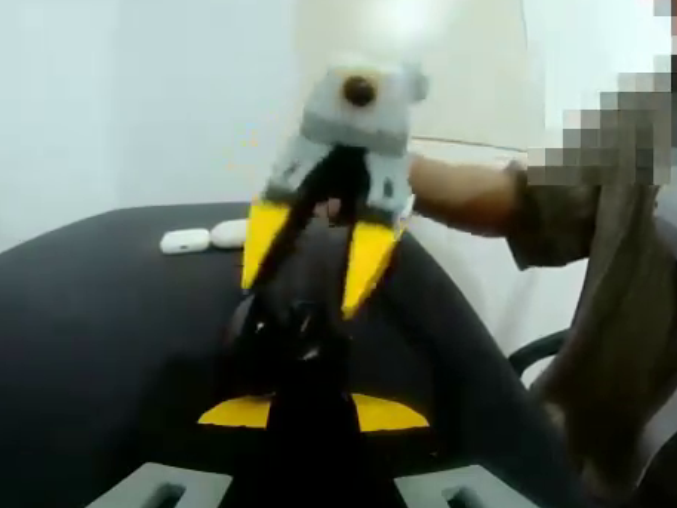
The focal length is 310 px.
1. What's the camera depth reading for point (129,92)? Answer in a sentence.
The estimated depth of point (129,92) from the camera is 58.1 cm.
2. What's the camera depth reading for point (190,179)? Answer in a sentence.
The estimated depth of point (190,179) from the camera is 67.3 cm.
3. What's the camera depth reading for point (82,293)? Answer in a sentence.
The estimated depth of point (82,293) from the camera is 20.1 cm.
